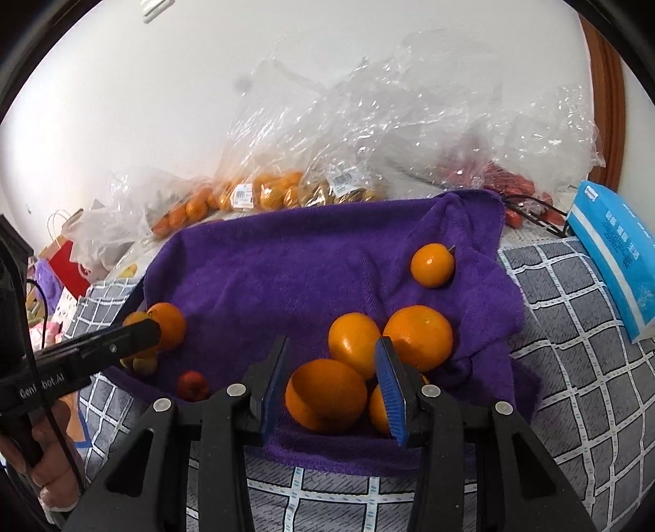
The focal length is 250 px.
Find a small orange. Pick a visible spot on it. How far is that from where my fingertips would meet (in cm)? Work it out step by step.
Where the fingertips would meet: at (334, 348), depth ~ 12.9 cm
Small orange: at (433, 265), depth ~ 16.7 cm
Forward = object depth - fingertip depth = 16.7 - 12.9 = 3.8 cm
Right of the fingertips ~ 7.0 cm
Down from the fingertips ~ -4.6 cm
Straight-line distance = sqrt(forward**2 + right**2 + down**2) = sqrt(3.8**2 + 7.0**2 + (-4.6)**2) = 9.2 cm
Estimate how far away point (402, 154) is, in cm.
23.8
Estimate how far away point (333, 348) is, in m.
0.14
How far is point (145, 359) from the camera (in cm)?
16.1
